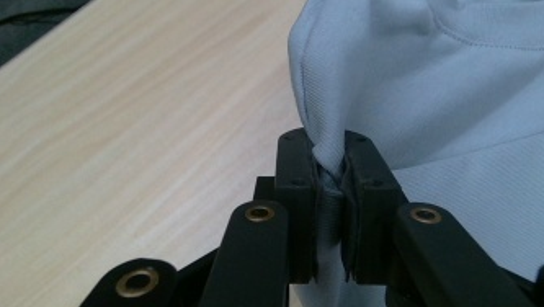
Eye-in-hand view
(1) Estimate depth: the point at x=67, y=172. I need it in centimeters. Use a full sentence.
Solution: The point at x=67, y=172 has a depth from the camera of 22.2 centimeters.
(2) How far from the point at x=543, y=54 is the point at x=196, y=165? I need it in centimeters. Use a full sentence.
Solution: The straight-line distance between the point at x=196, y=165 and the point at x=543, y=54 is 18.4 centimeters.
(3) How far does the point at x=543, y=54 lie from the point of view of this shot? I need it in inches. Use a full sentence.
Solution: Measured from the camera, the point at x=543, y=54 is 6.3 inches away.
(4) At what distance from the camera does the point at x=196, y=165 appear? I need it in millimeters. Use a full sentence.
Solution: In camera coordinates, the point at x=196, y=165 has a depth of 201 millimeters.
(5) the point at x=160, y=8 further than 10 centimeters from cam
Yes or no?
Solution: yes
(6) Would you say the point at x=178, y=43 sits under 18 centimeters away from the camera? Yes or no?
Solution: no
